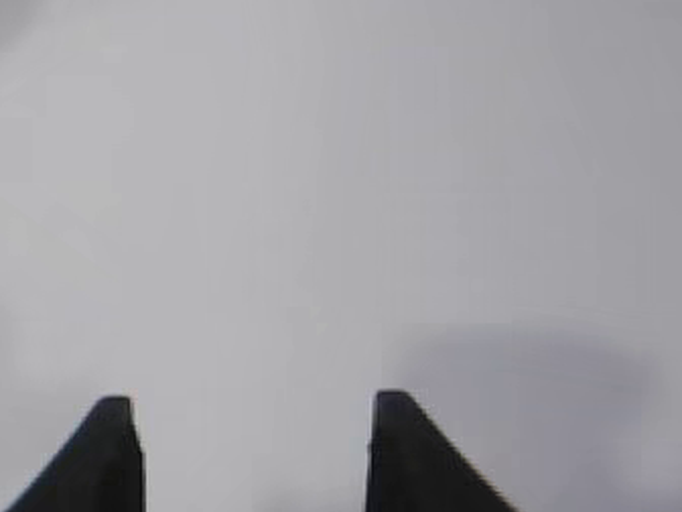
Input: How far away does pixel (82,45) sit from the point where this was shot?
[A] 386 mm [B] 262 mm [C] 177 mm [D] 570 mm
Output: D
Input: Range to pixel (94,80)?
[A] 551 mm [B] 1183 mm
Output: A
Input: Give me the depth of pixel (143,23).
[A] 586 mm [B] 372 mm
Output: A
Input: camera to pixel (668,413) distance pls
[A] 430 mm [B] 927 mm [C] 199 mm [D] 93 mm
Output: A
Input: What is the depth value of pixel (238,277)?
[A] 266 mm [B] 152 mm [C] 465 mm
Output: C
